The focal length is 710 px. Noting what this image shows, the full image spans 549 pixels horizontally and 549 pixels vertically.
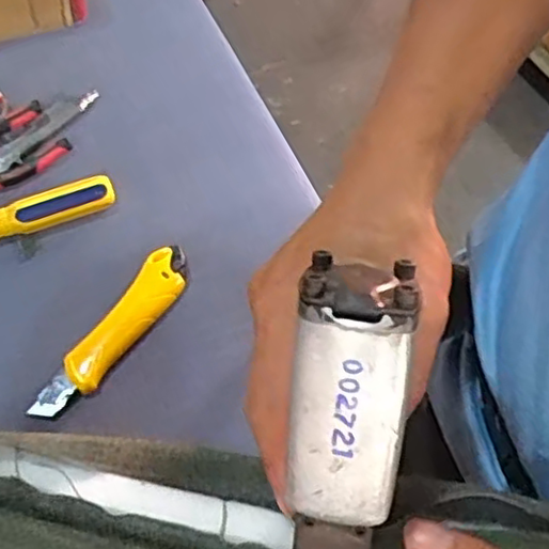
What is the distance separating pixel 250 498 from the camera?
32.2cm

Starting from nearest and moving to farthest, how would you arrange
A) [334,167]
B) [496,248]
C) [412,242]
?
[412,242]
[496,248]
[334,167]

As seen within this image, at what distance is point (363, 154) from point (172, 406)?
0.947 feet

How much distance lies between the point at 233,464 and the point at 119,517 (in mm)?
61

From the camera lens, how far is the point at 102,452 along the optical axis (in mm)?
337

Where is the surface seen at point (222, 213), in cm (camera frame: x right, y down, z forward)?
(-4.6, -5.5, 62.1)

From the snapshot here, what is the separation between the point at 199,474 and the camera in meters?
0.333

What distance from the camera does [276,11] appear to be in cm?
183.5

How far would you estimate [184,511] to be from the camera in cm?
30.6

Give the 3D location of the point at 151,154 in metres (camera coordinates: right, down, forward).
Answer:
(-0.116, -0.113, 0.650)

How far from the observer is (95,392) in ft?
1.718

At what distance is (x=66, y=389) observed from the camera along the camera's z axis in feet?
1.708

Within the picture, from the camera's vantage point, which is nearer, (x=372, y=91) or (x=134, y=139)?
(x=134, y=139)

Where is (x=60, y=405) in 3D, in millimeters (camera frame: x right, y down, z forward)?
(-156, 95, 514)

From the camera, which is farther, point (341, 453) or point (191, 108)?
point (191, 108)

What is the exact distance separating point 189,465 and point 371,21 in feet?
5.713

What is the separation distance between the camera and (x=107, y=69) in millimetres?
696

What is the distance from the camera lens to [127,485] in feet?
1.024

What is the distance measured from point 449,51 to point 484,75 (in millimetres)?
19

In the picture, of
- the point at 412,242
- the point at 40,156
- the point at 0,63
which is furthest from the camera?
the point at 0,63

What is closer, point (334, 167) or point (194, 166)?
point (194, 166)

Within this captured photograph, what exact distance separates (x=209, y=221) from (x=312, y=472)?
0.374 metres

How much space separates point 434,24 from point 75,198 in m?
0.356
